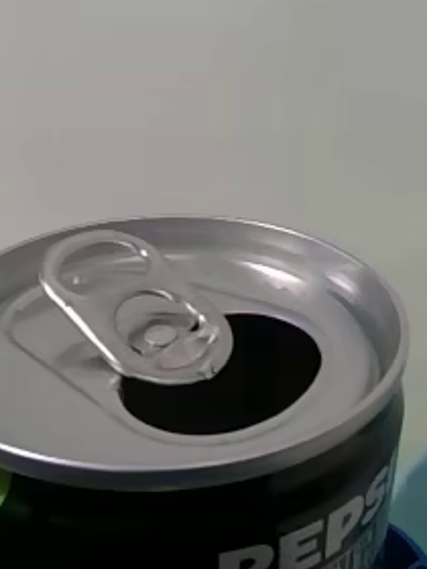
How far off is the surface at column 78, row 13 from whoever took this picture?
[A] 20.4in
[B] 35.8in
[A]
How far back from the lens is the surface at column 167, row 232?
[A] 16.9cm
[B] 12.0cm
[B]
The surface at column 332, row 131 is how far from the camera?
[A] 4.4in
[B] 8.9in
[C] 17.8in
[C]
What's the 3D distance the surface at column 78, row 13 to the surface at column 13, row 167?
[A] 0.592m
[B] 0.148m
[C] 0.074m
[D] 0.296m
[B]
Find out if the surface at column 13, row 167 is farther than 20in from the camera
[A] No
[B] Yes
[B]
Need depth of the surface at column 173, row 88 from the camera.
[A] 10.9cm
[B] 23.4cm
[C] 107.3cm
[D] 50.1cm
[D]
